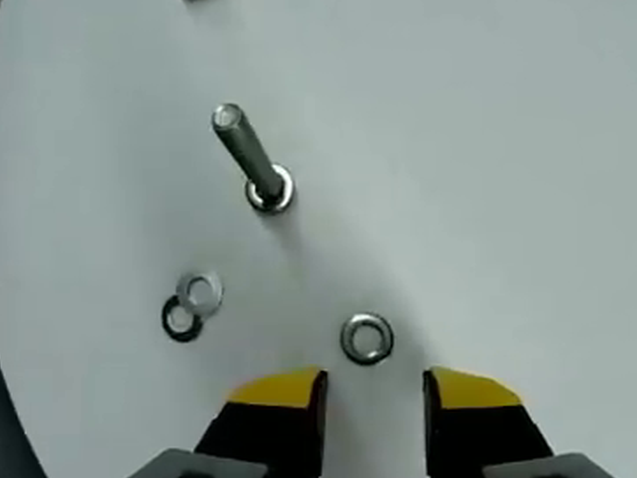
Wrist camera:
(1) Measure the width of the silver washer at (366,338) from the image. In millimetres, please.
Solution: I'd put it at 19 millimeters.
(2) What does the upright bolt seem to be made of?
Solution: It seems to be made of metal.
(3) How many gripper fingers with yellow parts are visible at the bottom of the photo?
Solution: Two
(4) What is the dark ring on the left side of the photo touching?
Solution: It is touching a lighter silver ring that partly overlaps it.
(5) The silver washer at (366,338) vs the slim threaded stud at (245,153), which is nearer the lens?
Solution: The slim threaded stud sits closer.
